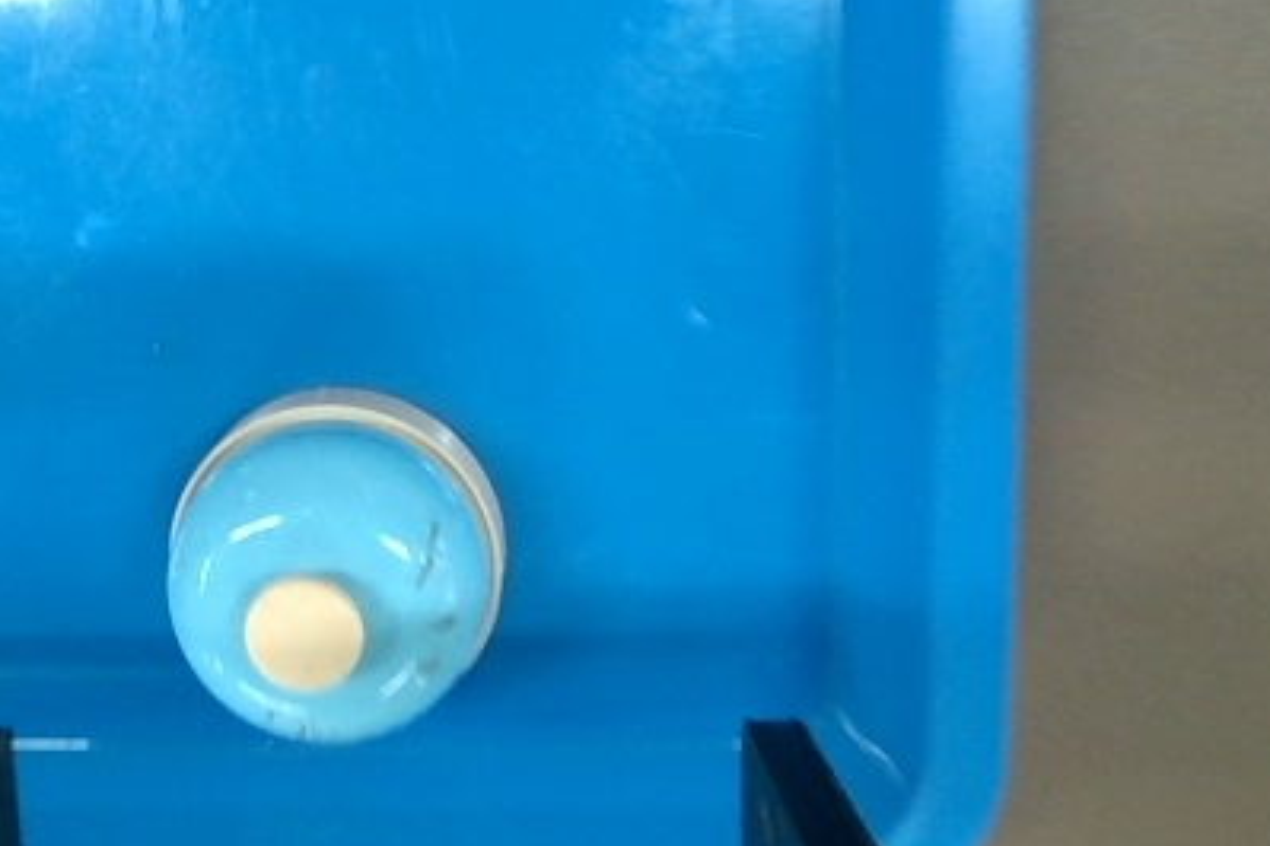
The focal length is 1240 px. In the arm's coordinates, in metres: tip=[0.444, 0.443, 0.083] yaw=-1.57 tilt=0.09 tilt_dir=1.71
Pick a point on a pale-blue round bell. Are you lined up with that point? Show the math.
Pale-blue round bell: pixel (335, 564)
Where the gripper would land: (420, 605)
Gap right in the image: about -0.015 m
Gap up in the image: about 0.007 m
Image right, in the arm's axes = (cos(yaw), sin(yaw)) = (cos(-1.57), sin(-1.57)) = (0.001, -1.000)
Image up, in the arm's axes = (-sin(yaw), cos(yaw)) = (1.000, 0.001)
Move = gap right * image right + gap up * image up = -0.015 * (0.001, -1.000) + 0.007 * (1.000, 0.001) = (0.007, 0.015) m
Target = tip + move = (0.444, 0.443) + (0.007, 0.015) = (0.451, 0.458) m
Distance to move = sqrt(0.007^2 + 0.015^2) = 0.017 m
Lined up (within 0.02 m)? 0.017 < 0.02, so yes
